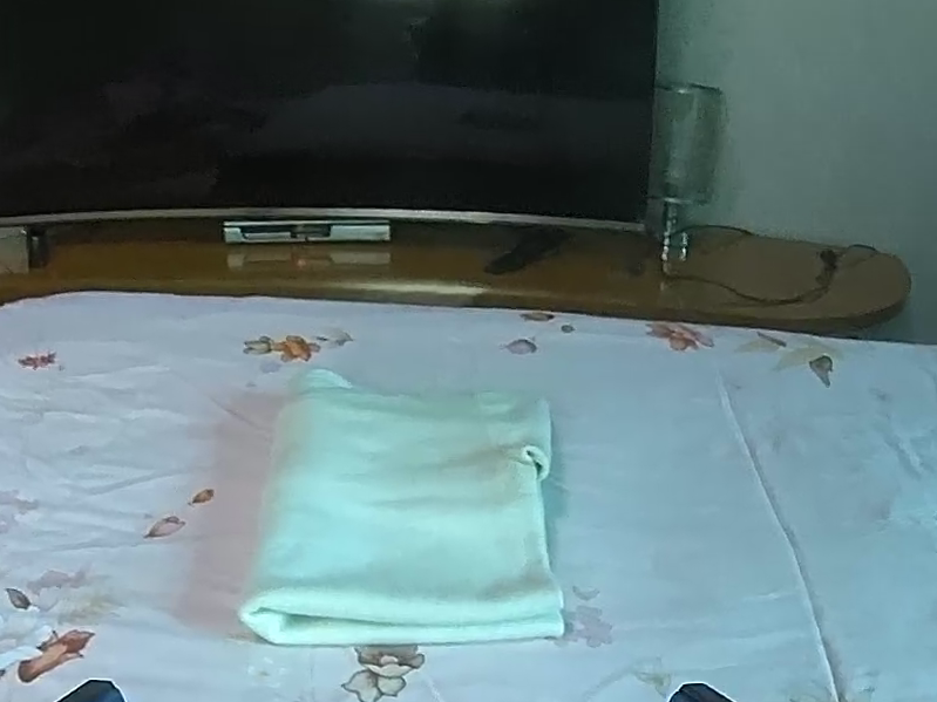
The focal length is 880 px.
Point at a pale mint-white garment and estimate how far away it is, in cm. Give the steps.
Location: (411, 524)
Edges: (262, 508), (547, 508)
Apparent span = 547 - 262 = 285 px
Physical span ≈ 19.2 cm
Depth = focal length × physical span / apparent span = 880 × 19.2 / 285 = 59.3 cm
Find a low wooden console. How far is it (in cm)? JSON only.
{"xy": [749, 268], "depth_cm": 131.5}
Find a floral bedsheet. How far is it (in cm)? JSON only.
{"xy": [809, 495], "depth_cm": 62.1}
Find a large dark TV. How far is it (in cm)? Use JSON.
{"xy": [297, 12], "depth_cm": 117.3}
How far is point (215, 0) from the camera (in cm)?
117.3
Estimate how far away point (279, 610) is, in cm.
51.6
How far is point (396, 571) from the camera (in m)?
0.546
